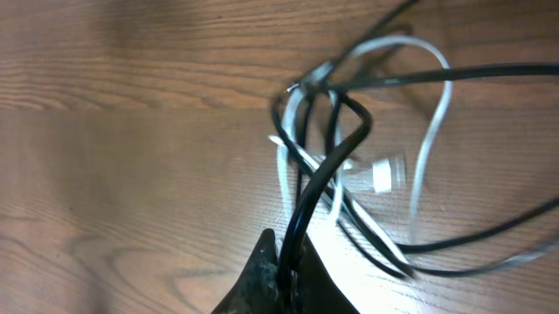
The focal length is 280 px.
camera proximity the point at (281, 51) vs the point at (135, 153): the point at (281, 51)
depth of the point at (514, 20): 20.2 centimetres
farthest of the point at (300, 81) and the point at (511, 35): the point at (300, 81)
